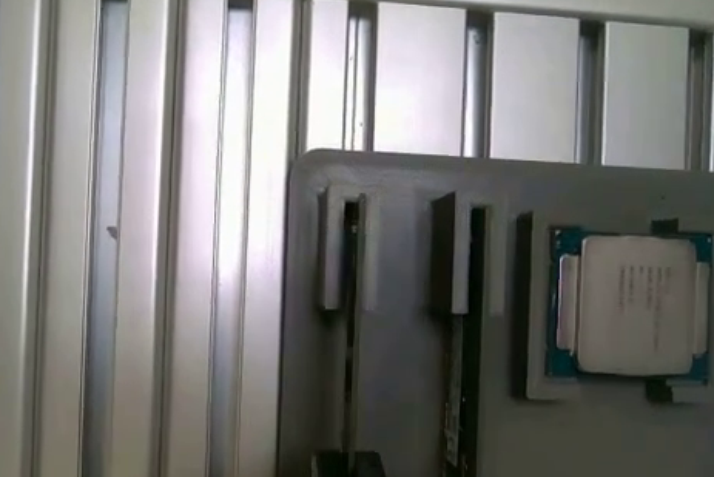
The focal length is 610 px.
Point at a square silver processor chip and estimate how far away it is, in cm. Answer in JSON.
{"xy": [637, 280], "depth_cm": 18.1}
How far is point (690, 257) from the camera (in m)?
0.183
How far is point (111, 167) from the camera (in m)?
0.195
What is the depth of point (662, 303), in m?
0.182
